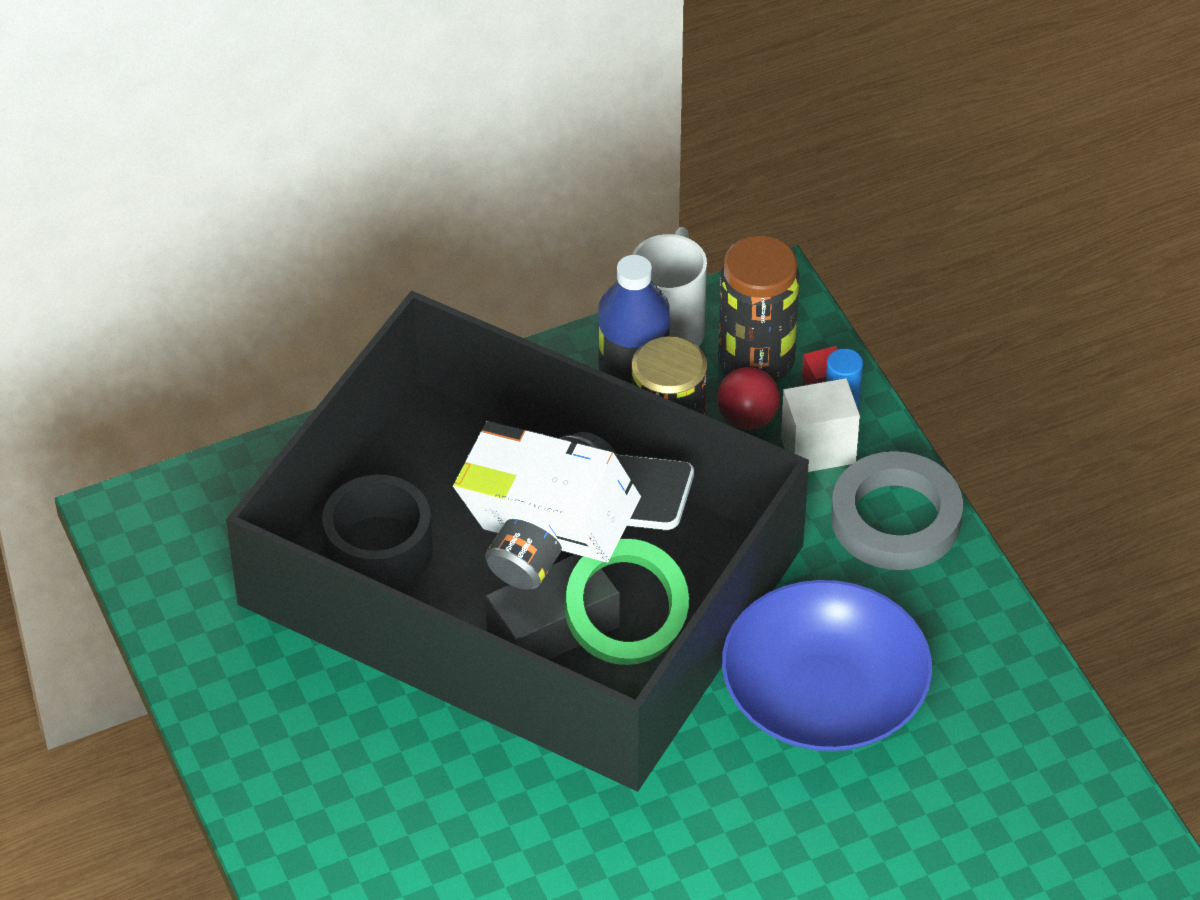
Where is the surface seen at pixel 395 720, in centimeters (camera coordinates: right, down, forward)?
(-17.4, 23.0, 300.6)

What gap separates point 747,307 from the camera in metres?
3.16

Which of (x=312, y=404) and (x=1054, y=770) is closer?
(x=1054, y=770)

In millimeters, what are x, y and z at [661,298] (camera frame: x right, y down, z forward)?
(54, -134, 3130)

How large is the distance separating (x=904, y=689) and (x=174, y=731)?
0.62 metres

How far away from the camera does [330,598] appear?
3.00 metres

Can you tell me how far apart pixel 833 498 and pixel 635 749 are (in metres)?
0.34

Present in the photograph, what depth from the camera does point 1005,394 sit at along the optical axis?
13.876 feet

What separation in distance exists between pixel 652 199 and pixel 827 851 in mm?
961

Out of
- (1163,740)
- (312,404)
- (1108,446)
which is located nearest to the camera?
(312,404)

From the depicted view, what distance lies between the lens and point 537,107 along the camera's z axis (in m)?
3.49

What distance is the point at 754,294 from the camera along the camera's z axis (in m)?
3.15

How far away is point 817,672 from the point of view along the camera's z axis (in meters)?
3.03

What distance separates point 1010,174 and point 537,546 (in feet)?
5.42

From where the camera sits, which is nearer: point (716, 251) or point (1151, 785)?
point (1151, 785)

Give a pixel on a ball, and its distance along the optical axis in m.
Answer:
(748, 398), 3.168 m

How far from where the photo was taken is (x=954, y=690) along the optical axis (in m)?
3.02

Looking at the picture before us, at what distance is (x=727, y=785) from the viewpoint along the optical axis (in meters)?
2.96
